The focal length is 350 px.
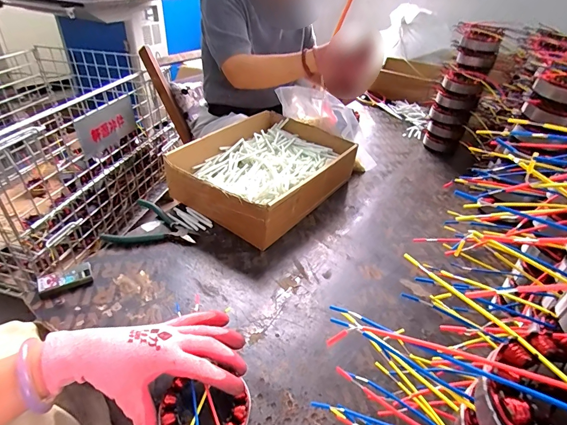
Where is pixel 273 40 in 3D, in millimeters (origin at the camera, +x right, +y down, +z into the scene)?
(-30, -496, 996)

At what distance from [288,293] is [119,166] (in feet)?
2.87

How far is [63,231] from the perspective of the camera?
99.5 cm

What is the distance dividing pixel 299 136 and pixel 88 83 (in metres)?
1.14

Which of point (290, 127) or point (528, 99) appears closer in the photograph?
point (528, 99)

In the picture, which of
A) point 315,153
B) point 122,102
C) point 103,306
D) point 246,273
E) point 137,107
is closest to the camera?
point 103,306

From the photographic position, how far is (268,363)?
0.42 metres

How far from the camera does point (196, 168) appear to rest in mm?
674

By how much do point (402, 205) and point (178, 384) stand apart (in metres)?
0.53

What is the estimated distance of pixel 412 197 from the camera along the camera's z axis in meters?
0.73

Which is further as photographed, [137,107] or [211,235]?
[137,107]

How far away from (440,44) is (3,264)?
5.532 ft

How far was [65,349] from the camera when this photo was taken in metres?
0.32

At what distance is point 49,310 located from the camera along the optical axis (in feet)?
1.48

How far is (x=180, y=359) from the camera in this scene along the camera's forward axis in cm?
33.9

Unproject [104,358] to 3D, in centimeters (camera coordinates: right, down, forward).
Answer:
(-16.8, 13.7, 32.4)

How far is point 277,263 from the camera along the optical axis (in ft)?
1.82

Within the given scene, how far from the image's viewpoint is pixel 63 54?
1371 millimetres

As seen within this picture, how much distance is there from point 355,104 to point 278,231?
0.72 metres

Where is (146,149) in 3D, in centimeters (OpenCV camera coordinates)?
(-50.8, -23.2, 127.4)

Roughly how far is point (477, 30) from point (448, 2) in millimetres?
1026

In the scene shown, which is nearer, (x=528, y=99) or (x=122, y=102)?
(x=528, y=99)

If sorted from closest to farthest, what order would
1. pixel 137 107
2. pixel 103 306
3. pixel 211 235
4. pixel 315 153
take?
pixel 103 306
pixel 211 235
pixel 315 153
pixel 137 107
